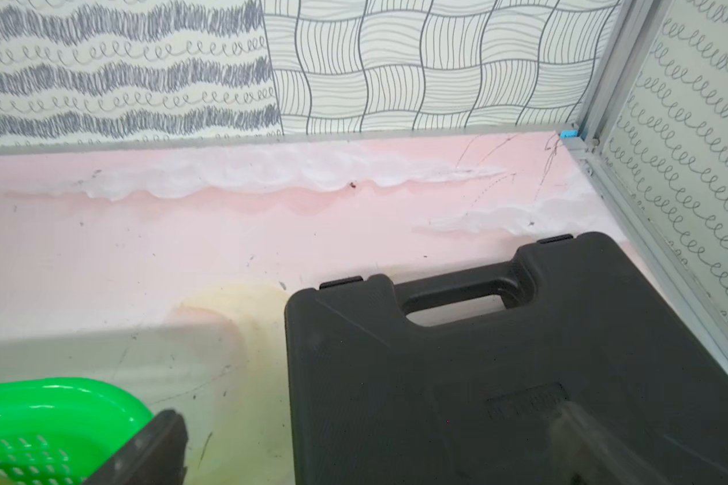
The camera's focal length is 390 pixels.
[request] How far laterally do the gripper fingers have to travel to be aligned with the basket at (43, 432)?
[reply] Left 0.143 meters.
[request] Robot, how far up or down in your own frame do you need to shift to line up with the basket?
[reply] Down 0.074 meters.
[request] If the end effector travels 0.08 meters straight along where it's pointed, does it stop short of the basket?
[reply] No.
